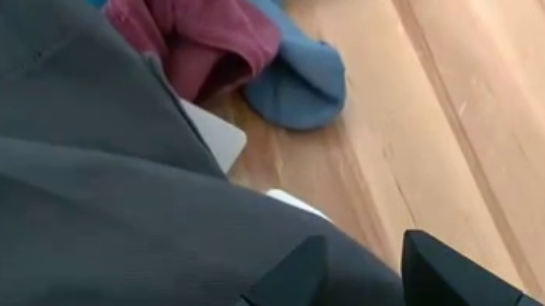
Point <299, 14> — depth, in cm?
Roughly 29.4 centimeters.
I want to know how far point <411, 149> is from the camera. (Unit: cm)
Roughly 24.1 centimeters.
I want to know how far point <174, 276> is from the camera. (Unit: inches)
Roughly 4.9 inches.
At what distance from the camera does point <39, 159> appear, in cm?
Roughly 14.5 centimeters.
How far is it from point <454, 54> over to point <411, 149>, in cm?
Roughly 6.7 centimeters.
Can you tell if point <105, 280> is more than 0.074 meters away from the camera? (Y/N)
Y.
